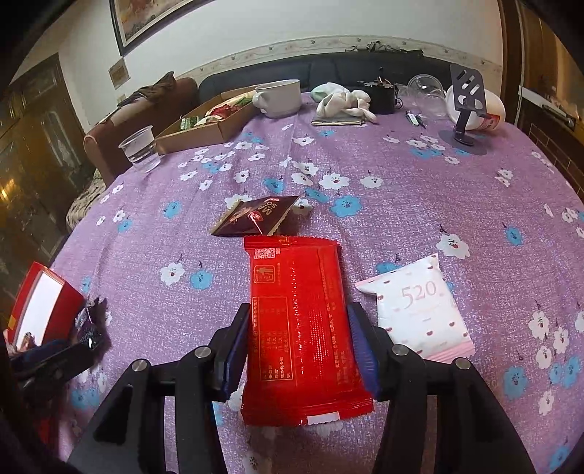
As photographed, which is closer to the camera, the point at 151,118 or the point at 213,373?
the point at 213,373

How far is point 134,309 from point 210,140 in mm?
289

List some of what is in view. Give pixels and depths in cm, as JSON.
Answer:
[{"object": "red packet", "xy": [298, 328], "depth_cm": 10.4}]

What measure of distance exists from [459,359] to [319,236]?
0.387 feet

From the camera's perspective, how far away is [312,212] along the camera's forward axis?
174 millimetres

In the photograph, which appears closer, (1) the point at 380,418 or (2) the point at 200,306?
(1) the point at 380,418

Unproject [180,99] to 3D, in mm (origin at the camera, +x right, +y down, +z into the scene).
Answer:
(-806, -1049, 1138)

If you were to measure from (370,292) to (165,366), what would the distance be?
0.354 ft

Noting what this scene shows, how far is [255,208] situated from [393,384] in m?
0.152

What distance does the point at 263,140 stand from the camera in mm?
281

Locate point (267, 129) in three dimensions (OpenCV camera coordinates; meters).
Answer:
(-0.046, -0.189, 0.312)

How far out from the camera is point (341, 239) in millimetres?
154

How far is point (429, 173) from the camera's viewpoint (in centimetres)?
19.3

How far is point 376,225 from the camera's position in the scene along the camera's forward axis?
0.521 ft

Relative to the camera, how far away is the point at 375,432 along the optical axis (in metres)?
0.077

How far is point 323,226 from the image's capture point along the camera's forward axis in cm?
16.3

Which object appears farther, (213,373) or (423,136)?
(423,136)

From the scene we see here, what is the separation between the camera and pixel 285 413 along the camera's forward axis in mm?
80
